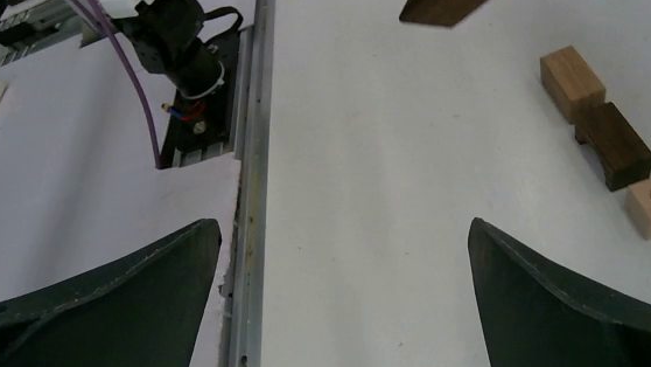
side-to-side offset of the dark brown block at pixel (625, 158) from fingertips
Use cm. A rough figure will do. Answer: From here, 19 cm right.
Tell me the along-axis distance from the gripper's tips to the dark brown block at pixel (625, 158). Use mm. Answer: Approx. 137 mm.
